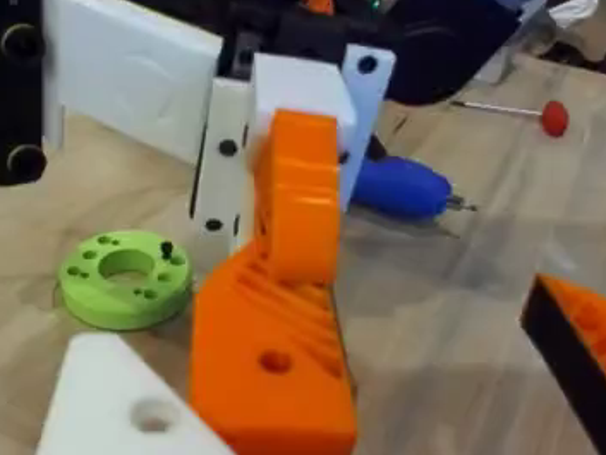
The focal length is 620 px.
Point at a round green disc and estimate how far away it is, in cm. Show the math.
Position in the image: (126, 277)
Edges: (57, 280), (191, 280)
Size in the image = 191 - 57 = 134 px
Actual size ~ 8.8 cm
Distance = focal length * actual size / size in the image = 620 * 8.8 / 134 = 40.7 cm
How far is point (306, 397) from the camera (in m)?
0.145
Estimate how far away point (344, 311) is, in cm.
43.0
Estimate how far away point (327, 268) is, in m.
0.175
